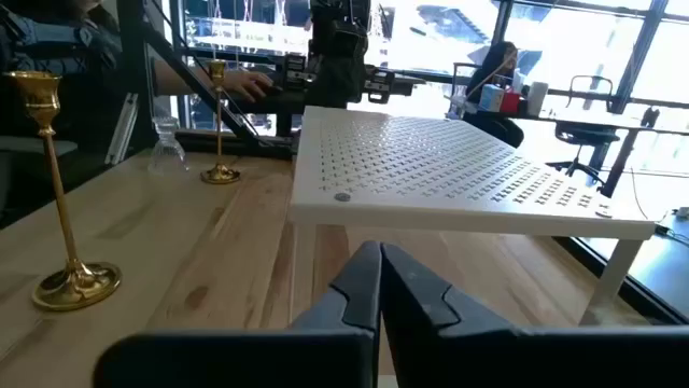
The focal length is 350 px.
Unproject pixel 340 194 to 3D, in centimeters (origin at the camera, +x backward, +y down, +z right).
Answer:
(-20.6, 0.0, -0.6)

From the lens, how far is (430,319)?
6.0cm

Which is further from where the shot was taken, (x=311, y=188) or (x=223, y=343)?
(x=311, y=188)

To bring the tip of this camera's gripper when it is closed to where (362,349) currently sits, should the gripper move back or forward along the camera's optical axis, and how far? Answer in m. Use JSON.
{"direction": "back", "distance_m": 0.075}

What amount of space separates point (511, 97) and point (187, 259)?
2.397 meters

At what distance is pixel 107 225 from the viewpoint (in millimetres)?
431

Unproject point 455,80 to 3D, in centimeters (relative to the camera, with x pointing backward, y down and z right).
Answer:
(-316.9, -104.1, 96.0)

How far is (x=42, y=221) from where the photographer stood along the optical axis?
422 millimetres

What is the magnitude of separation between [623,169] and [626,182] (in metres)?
0.539

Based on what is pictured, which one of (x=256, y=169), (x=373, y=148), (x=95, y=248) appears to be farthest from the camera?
(x=256, y=169)

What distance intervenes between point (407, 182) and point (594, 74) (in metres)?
4.376

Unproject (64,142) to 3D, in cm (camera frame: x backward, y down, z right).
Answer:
(-68.8, -10.3, -57.4)

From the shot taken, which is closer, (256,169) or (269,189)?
(269,189)

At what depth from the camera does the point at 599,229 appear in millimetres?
218

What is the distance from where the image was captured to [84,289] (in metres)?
0.314

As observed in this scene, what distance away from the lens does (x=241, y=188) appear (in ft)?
1.919

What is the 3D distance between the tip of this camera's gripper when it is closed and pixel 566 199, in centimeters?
19.4

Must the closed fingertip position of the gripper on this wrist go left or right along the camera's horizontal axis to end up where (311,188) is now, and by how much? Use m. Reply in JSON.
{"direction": "left", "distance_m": 0.034}

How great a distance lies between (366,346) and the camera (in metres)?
0.035

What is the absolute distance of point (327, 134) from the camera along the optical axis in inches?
13.45

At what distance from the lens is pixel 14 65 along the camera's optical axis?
647 mm

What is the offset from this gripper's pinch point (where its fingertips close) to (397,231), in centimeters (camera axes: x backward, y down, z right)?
(-39.6, 3.5, 5.8)

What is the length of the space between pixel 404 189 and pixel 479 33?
3776 millimetres

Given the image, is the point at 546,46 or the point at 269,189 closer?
the point at 269,189

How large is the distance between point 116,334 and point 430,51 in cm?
366.1

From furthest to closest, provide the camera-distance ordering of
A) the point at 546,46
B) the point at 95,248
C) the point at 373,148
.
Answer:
1. the point at 546,46
2. the point at 95,248
3. the point at 373,148

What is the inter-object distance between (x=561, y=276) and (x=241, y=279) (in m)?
0.390
